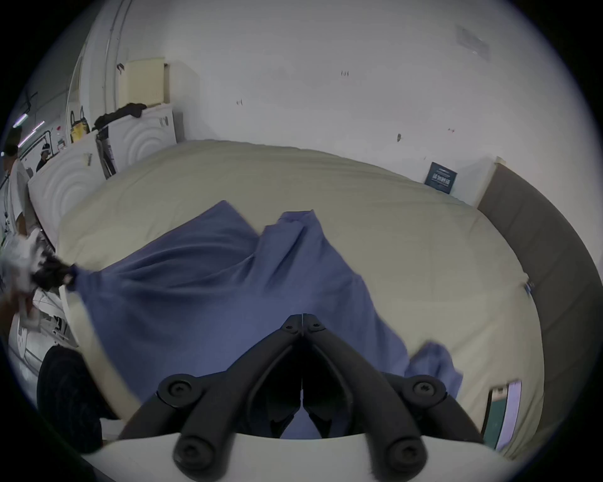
Identify the one closer to the camera: point column 371, row 298 or point column 364, row 327.
=> point column 364, row 327
Along the viewing direction, how far away is point column 268, row 227? Give it in cm.
=> 35.1 centimeters
For point column 249, row 203 and point column 323, row 338, whose distance to the camera is larger?
=> point column 249, row 203
Give me the depth of point column 437, row 229. Give it in cm.
=> 42.5 centimeters
